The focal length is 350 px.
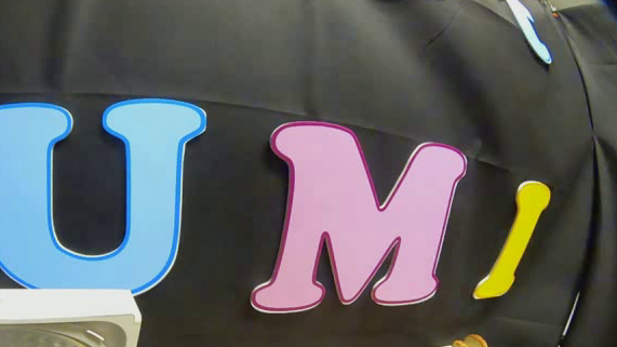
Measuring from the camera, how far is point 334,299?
1.694ft

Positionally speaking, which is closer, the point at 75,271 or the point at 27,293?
the point at 27,293

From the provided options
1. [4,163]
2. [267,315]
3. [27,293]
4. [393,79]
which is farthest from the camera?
[393,79]

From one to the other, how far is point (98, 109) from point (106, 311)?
11.50 inches

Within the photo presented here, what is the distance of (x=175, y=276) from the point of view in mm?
424

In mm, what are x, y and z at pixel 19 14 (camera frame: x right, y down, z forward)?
(-371, -301, 331)

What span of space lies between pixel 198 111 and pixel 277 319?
360 millimetres

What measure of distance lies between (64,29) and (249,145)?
0.322 m

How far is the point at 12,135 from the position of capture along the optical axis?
329mm

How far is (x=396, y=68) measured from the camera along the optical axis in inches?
21.51

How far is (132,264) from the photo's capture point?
395mm

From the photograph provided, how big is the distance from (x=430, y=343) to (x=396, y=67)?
58.5cm

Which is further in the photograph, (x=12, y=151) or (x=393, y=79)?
(x=393, y=79)

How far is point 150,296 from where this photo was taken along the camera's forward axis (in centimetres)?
41.2

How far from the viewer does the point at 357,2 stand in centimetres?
53.0

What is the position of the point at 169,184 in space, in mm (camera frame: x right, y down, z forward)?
(-176, 14, 414)

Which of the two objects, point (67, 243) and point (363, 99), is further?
point (363, 99)

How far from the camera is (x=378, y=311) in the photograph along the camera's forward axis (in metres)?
0.552

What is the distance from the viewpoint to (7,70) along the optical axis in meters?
0.327

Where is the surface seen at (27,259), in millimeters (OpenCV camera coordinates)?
(-369, 125, 334)

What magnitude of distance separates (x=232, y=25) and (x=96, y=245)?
1.312ft

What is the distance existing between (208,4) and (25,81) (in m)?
0.285

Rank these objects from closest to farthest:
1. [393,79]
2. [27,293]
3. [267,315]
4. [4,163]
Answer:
[27,293], [4,163], [267,315], [393,79]
